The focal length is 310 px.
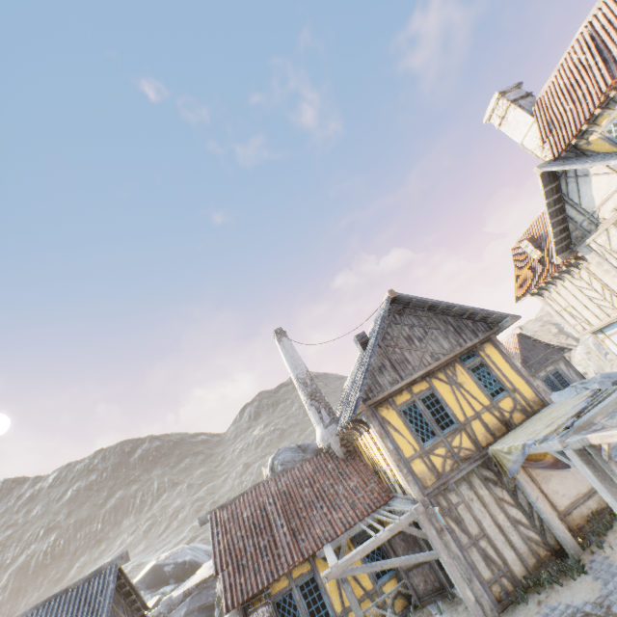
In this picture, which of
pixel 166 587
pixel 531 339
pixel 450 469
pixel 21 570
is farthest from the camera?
pixel 21 570

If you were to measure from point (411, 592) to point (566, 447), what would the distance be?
741cm

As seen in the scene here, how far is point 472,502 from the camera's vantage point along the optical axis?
9.08m

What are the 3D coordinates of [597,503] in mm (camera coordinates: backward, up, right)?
(-9141, -5784, 8555)

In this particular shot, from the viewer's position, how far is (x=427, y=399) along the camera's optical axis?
10461mm

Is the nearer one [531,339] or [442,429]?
[442,429]

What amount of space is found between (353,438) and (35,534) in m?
104

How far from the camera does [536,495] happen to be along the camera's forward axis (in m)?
8.83

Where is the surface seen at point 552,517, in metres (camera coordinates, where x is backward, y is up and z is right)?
(-8.58, -5.80, 6.80)

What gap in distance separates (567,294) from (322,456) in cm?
1401

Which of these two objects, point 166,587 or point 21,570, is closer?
point 166,587

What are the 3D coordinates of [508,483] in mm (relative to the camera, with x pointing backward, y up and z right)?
(-9039, -5127, 5861)

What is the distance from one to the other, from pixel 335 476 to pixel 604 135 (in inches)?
624

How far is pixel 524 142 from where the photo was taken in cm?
1435

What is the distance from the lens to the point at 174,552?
29828mm

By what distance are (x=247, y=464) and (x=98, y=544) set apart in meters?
36.3

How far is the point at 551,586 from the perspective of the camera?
7781 millimetres

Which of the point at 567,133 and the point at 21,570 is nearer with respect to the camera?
the point at 567,133

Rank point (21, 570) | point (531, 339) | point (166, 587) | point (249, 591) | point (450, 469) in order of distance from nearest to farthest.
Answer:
point (450, 469) < point (249, 591) < point (531, 339) < point (166, 587) < point (21, 570)

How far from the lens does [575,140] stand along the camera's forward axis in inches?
428

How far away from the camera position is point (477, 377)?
1088 cm

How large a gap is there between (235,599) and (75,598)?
5.93m

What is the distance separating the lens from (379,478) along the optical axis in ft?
39.9
